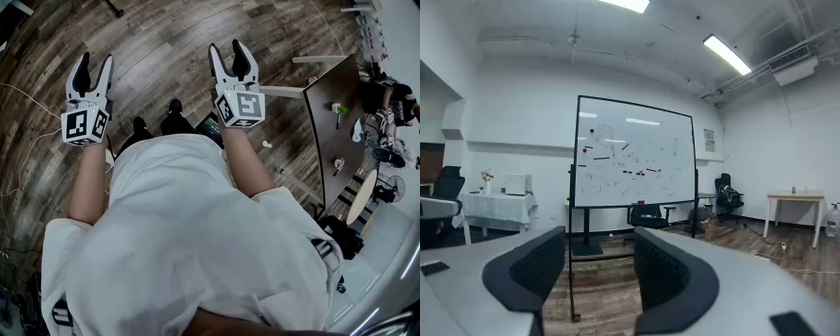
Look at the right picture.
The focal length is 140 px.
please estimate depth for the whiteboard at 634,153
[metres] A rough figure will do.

1.27m

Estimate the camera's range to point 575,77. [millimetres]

2225mm

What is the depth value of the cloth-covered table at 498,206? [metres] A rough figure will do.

1.23m

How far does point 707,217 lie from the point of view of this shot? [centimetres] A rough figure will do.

327cm

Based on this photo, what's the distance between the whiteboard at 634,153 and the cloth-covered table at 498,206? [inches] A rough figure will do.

66in

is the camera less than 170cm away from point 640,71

no

